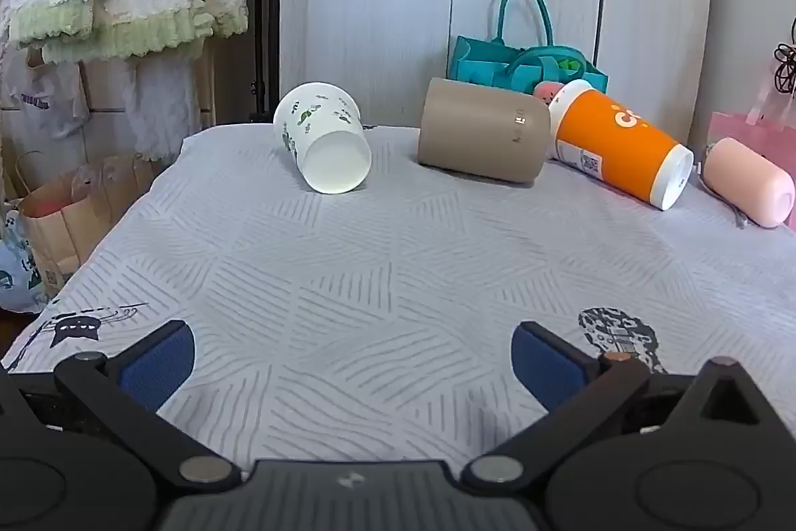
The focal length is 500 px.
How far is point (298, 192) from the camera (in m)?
0.361
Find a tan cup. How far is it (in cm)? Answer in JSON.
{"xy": [476, 130], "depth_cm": 37.4}
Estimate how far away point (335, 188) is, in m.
0.365
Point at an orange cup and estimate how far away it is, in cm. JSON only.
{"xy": [598, 136], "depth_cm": 39.7}
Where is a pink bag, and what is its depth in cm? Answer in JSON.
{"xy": [760, 130], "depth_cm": 72.9}
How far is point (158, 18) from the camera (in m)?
0.633
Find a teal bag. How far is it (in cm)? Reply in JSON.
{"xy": [491, 64], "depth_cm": 79.2}
